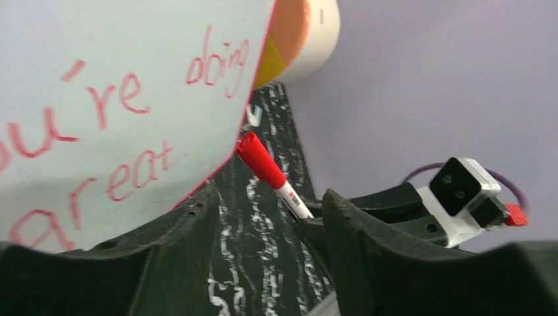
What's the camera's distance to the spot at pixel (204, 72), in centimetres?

Approx. 28.8 cm

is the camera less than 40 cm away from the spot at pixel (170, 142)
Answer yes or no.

Yes

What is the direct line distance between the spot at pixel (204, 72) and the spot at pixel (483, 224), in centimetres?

Approx. 28.8 cm

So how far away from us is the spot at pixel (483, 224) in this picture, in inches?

Approx. 9.2 in

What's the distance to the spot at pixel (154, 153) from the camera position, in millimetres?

Approx. 277 mm

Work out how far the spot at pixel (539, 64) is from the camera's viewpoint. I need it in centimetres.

Approx. 50.5 cm

